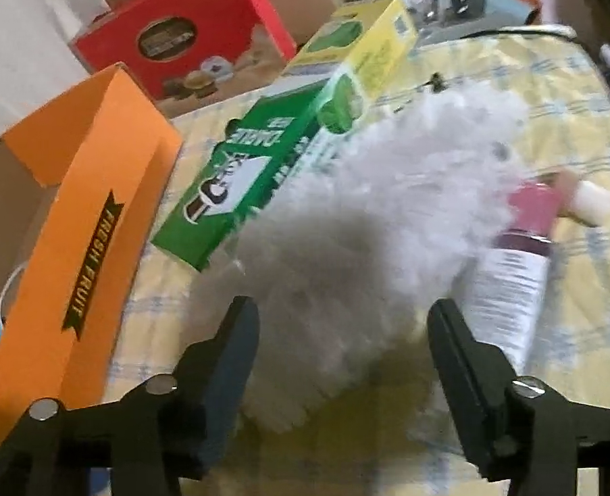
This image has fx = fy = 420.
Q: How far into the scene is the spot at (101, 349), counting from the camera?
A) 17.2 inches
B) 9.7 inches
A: B) 9.7 inches
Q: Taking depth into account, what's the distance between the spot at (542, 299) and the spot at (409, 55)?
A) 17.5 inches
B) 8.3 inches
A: B) 8.3 inches
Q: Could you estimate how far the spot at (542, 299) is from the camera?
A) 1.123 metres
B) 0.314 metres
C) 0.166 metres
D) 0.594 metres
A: C) 0.166 metres
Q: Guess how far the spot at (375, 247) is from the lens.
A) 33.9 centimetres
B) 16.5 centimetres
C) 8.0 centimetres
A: B) 16.5 centimetres
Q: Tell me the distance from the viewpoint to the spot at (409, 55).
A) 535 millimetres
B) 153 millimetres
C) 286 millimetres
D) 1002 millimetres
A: C) 286 millimetres
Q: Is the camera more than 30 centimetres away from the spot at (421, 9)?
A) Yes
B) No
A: A) Yes
